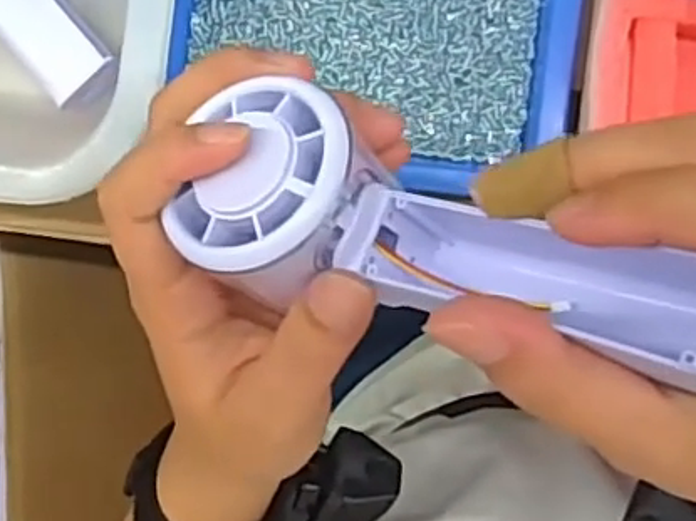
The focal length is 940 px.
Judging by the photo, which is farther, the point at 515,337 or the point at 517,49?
the point at 517,49

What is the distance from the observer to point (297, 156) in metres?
0.246

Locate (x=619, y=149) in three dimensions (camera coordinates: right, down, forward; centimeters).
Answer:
(5.9, -2.4, 20.8)

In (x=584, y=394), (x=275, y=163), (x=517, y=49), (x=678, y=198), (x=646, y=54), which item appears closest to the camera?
(x=678, y=198)

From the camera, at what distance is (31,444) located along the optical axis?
78.8cm

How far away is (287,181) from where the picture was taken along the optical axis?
244 mm

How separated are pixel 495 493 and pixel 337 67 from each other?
19.8cm

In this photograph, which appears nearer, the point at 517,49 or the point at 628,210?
the point at 628,210

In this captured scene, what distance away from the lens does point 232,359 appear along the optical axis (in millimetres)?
279

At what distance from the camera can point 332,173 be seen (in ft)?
0.791

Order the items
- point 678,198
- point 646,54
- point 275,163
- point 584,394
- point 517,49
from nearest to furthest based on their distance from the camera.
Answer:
point 678,198 → point 584,394 → point 275,163 → point 646,54 → point 517,49

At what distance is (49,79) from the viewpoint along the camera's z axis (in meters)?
0.392

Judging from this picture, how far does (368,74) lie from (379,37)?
0.054 feet

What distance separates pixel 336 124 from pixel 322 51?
0.513 ft

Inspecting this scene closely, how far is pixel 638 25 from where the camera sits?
0.353m

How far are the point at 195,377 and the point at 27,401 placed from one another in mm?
557

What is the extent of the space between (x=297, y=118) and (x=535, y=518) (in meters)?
0.231

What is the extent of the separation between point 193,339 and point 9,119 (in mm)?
215

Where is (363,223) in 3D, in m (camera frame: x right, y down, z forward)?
(0.004, -0.010, 0.251)

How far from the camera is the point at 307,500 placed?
0.368 meters

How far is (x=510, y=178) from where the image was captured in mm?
222

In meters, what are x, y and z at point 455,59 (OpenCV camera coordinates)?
(0.044, -0.084, 0.393)

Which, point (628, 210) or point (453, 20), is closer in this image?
point (628, 210)
